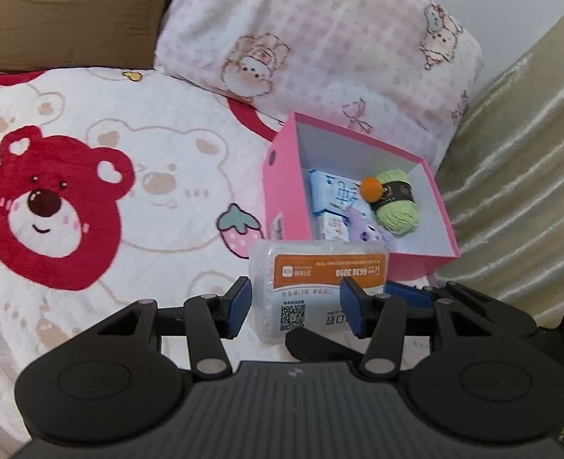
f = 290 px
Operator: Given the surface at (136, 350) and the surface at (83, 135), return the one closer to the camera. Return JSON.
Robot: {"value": "surface at (136, 350)"}
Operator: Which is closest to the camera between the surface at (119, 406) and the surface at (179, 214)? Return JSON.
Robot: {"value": "surface at (119, 406)"}
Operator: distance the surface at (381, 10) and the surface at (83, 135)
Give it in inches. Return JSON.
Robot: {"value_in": 20.5}
